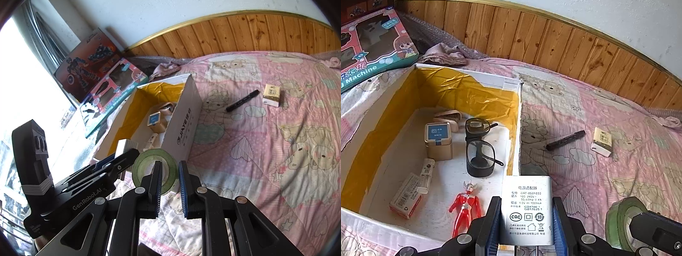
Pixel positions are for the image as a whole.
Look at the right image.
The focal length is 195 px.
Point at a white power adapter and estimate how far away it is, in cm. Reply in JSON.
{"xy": [526, 210], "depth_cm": 10.6}
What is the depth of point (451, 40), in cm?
58.5
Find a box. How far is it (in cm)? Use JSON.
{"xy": [417, 224], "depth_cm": 24.2}
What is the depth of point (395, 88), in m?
0.268
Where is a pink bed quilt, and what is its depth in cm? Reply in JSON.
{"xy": [636, 165], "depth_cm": 47.2}
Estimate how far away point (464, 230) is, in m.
0.258
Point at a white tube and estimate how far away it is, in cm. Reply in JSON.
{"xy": [426, 171], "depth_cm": 28.2}
